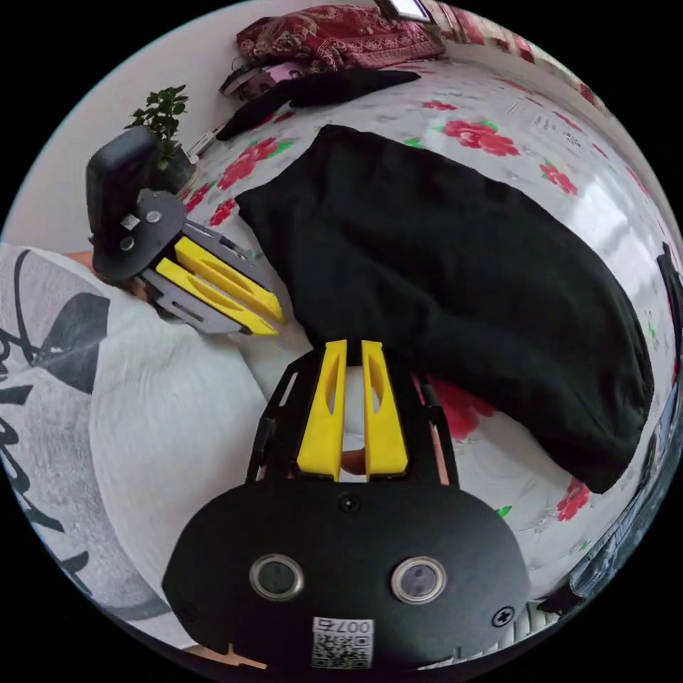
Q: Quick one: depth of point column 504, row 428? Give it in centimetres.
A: About 15.0 cm from the camera.
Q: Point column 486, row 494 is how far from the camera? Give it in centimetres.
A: Somewhere near 14.0 cm.
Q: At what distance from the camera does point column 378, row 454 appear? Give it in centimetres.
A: I'd estimate 6.2 cm.
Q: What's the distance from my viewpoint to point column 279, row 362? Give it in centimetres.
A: 22.5 cm from the camera.
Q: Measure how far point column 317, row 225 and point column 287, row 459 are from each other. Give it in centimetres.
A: It's about 26.0 cm.
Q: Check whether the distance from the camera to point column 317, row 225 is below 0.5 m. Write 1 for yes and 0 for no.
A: 1
